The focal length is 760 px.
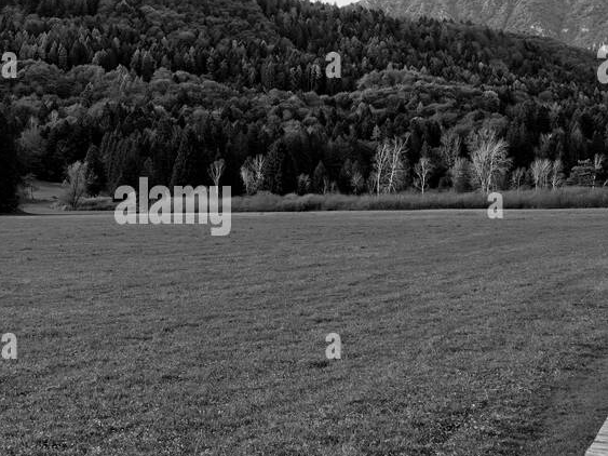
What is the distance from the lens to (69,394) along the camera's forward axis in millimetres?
12076

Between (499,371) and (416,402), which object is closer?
(416,402)

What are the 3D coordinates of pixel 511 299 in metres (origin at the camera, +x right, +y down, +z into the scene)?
(6.08, 2.20, 24.09)

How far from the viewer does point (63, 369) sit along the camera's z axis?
547 inches

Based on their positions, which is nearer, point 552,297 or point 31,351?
point 31,351

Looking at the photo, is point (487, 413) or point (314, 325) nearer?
point (487, 413)

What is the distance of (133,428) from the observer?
10422 millimetres

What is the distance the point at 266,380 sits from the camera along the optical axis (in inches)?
534

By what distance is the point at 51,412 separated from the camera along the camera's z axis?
11026mm

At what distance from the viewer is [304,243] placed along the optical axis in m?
46.1

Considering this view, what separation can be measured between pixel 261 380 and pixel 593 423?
5.22m

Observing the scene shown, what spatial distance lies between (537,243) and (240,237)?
1816cm

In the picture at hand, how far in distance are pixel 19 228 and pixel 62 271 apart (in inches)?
1283

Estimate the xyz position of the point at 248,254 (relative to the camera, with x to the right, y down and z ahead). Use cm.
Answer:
(-290, 137, 3881)

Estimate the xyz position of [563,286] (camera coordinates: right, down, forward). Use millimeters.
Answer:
(8535, 2032, 27331)

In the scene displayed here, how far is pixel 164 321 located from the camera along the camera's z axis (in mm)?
19192

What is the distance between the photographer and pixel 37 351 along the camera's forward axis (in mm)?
15327

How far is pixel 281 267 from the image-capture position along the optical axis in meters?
33.1

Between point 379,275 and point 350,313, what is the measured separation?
365 inches

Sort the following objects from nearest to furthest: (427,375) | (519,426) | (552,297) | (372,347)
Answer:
(519,426) < (427,375) < (372,347) < (552,297)

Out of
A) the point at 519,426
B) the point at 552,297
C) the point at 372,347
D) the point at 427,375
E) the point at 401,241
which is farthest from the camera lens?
the point at 401,241

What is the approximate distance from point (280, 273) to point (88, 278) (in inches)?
304

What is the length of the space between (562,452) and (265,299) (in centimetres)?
1403
